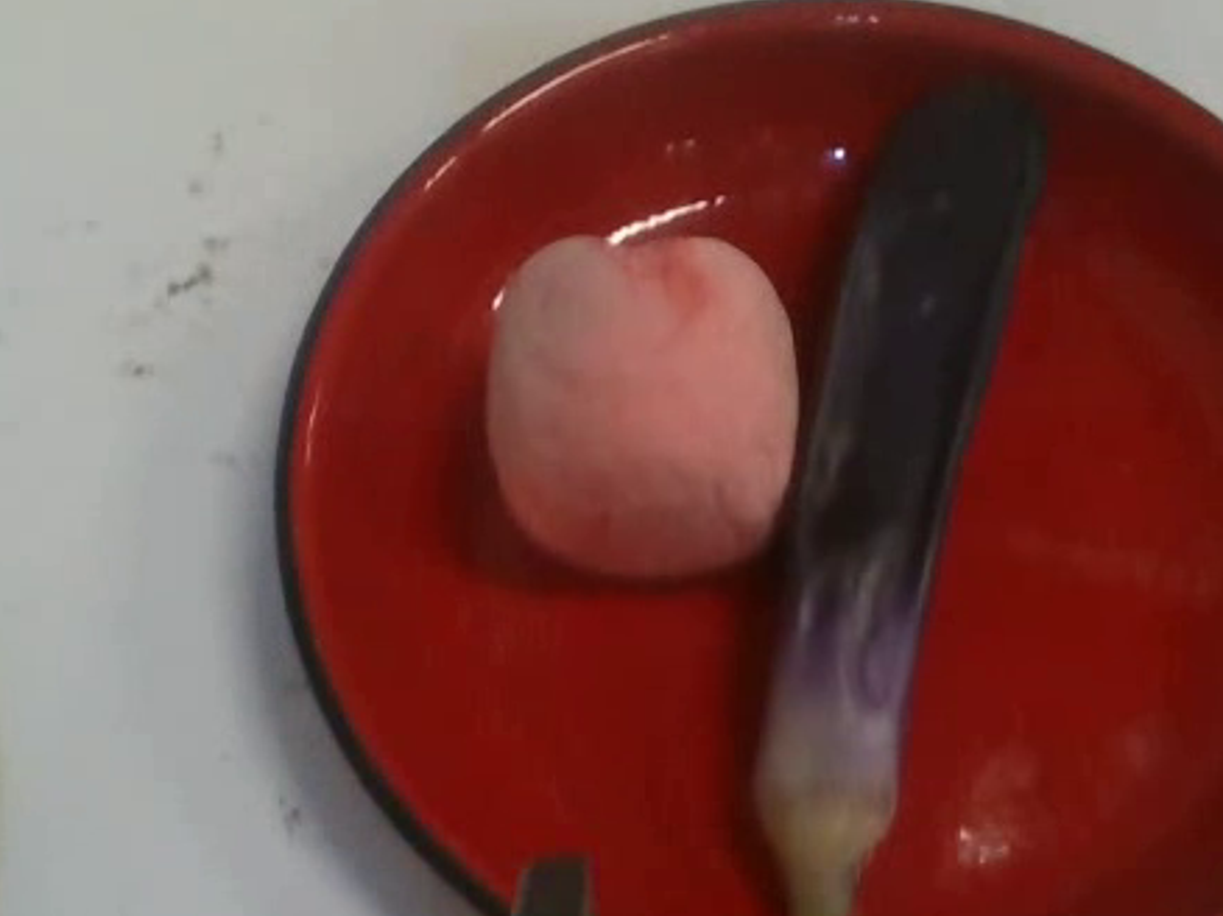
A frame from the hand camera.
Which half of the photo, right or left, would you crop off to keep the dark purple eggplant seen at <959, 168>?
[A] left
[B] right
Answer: A
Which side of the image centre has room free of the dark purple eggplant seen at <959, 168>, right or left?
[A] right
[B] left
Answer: B
